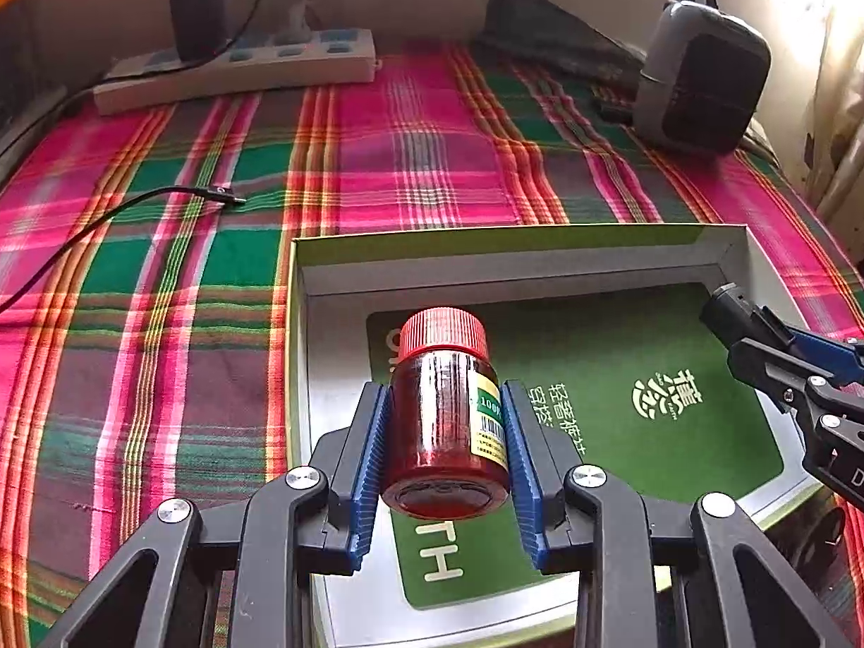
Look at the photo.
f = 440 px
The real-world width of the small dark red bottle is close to 0.027 m.
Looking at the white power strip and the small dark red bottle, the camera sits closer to the small dark red bottle.
